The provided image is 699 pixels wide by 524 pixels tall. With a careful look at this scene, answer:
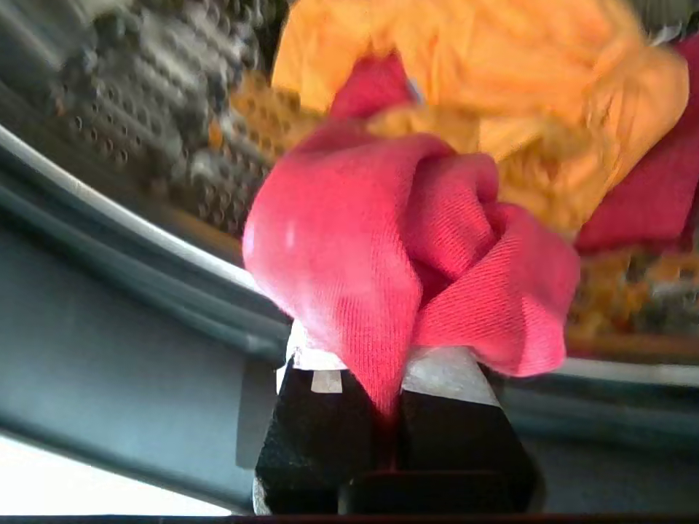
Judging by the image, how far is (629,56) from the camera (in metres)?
0.273

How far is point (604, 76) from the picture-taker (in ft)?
0.908

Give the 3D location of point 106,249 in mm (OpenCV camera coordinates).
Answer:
(-111, -6, 207)

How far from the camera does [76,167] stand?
202 millimetres

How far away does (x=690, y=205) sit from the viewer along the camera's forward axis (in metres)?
0.282

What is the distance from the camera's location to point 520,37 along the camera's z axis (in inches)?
11.40

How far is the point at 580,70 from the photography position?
282mm

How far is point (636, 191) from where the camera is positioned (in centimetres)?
29.2

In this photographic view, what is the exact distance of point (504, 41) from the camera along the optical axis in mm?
292

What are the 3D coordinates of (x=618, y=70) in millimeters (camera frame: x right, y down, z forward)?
(153, -109, 274)

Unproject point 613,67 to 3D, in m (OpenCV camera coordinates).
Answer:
(0.151, -0.112, 0.275)

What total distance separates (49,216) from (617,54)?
311 mm

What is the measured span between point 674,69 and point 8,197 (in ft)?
1.125

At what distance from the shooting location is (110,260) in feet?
0.683
